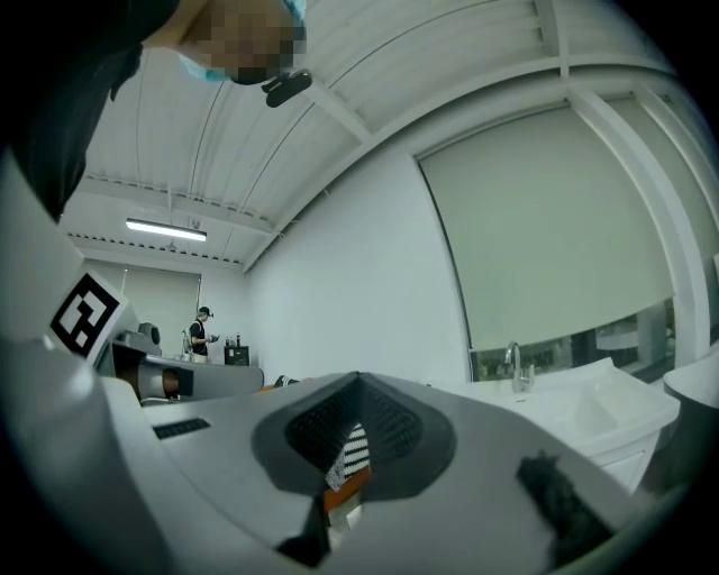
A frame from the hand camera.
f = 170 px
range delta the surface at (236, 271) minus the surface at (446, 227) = 222.4 cm
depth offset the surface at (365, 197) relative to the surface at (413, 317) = 38.9 cm
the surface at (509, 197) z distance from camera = 80.4 cm
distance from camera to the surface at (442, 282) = 90.6 cm
